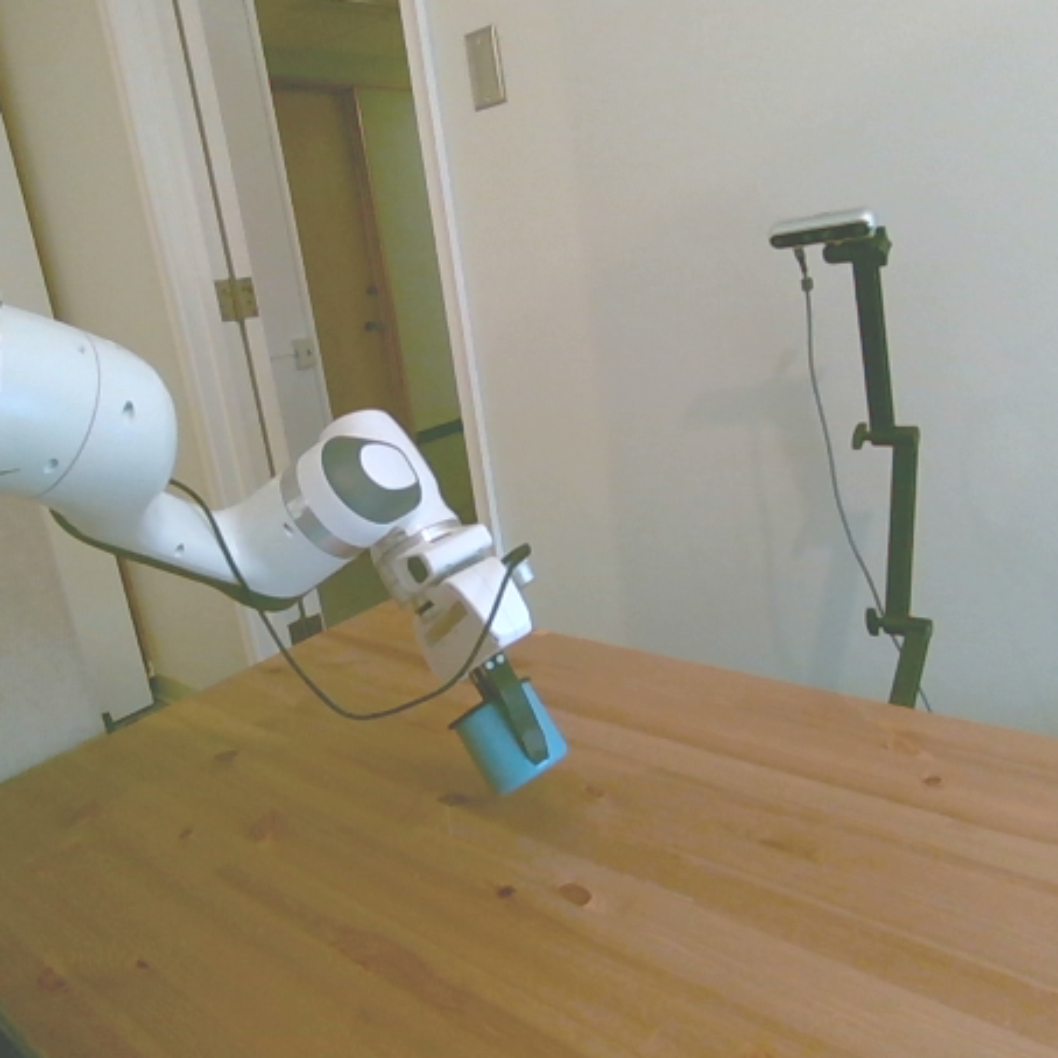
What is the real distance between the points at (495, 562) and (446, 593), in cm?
5.1
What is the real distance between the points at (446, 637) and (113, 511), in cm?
33.7
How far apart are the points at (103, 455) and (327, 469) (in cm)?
20.2
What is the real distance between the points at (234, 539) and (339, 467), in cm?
11.3
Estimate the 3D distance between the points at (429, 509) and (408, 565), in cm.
5.5
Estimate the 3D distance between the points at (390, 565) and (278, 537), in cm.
10.9
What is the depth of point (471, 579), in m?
0.751
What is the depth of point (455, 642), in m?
0.826
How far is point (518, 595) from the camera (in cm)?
75.5
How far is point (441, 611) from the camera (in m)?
0.827
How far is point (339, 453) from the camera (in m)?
0.733
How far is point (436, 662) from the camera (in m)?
0.893
